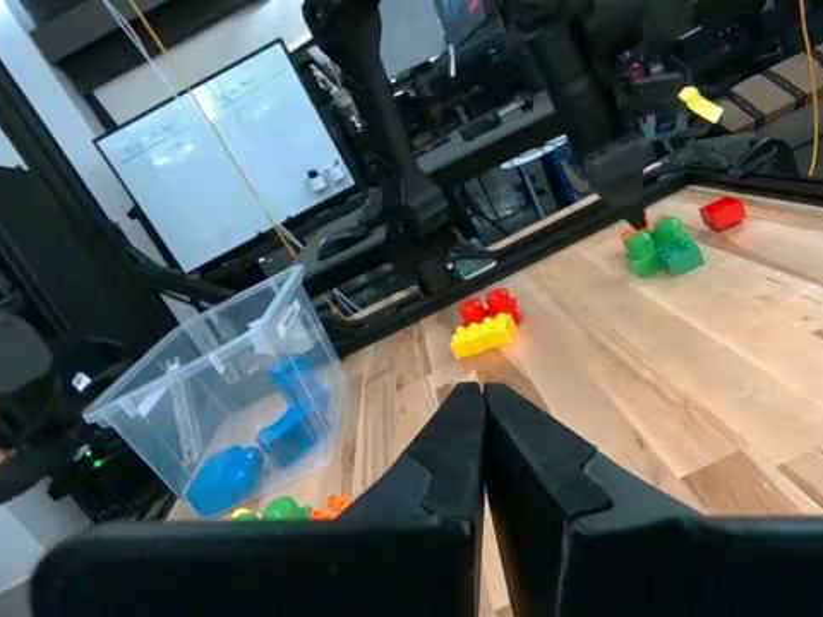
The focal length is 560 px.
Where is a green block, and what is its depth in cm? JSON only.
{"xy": [681, 256], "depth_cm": 53.1}
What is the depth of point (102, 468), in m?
0.822
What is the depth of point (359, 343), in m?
0.787
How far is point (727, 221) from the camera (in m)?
0.572
